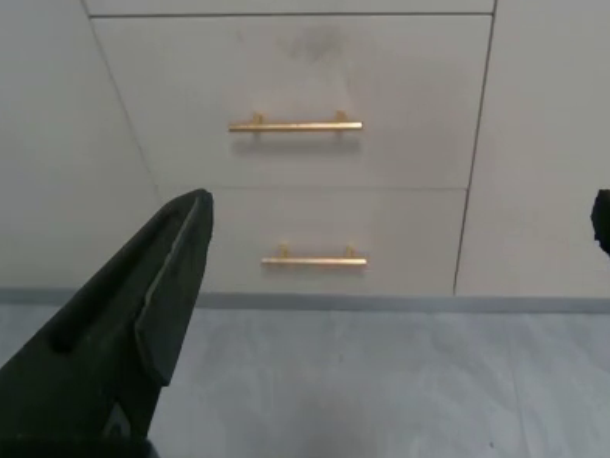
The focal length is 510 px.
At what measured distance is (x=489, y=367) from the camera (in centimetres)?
79.7

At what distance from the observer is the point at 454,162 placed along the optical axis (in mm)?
594

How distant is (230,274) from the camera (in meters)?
0.814

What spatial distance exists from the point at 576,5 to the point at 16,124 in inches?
24.85

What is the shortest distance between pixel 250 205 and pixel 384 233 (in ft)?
0.609

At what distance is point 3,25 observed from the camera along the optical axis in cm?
54.3

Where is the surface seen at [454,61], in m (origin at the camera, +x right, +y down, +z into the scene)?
(0.153, -0.172, 0.500)

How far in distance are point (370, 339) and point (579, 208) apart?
0.397 m

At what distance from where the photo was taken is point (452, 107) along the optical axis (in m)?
0.540

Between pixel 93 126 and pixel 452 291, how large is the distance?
1.798 feet

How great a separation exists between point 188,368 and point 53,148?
401 millimetres

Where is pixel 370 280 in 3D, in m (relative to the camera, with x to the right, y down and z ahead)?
(0.103, 0.079, 0.784)

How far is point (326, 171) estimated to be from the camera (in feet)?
2.064

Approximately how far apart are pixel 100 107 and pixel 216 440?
1.614 feet

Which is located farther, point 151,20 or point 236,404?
point 236,404

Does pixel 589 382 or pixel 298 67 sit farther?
pixel 589 382

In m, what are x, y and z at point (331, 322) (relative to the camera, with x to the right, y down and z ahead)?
(0.048, 0.160, 0.886)

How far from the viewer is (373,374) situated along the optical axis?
0.813 meters

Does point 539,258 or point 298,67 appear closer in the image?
point 298,67

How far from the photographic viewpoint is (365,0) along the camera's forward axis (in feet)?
1.538

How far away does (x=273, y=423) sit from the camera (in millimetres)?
784
